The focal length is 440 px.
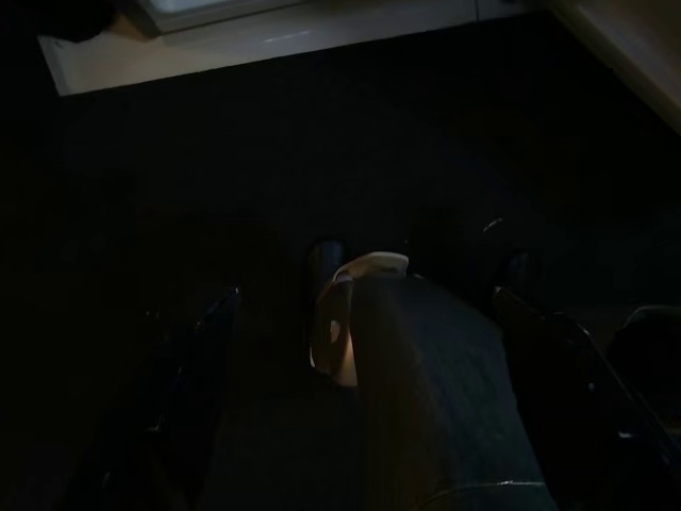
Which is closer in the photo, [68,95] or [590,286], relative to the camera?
[68,95]

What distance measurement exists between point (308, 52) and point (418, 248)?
30.1cm

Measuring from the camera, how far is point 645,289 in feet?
2.253

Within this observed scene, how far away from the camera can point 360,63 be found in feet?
1.862

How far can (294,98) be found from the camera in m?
0.563

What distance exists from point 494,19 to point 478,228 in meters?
0.285

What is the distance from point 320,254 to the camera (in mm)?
592

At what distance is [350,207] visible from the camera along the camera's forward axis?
1.955 ft

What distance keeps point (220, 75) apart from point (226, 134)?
73mm

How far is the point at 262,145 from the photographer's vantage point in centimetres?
56.6

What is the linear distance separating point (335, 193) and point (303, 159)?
2.44 inches

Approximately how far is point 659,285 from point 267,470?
0.675m

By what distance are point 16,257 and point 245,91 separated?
350 millimetres

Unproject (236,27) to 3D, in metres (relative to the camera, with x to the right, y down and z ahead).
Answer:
(-0.130, -0.282, 0.533)

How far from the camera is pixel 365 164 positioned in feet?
1.937

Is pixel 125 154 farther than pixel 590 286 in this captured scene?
No

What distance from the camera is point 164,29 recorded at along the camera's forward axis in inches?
19.57

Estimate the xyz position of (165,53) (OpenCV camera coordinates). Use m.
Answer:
(-0.214, -0.245, 0.523)

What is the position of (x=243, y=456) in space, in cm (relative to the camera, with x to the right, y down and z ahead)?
(-14.1, 28.7, 61.9)

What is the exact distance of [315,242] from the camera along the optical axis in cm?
59.5
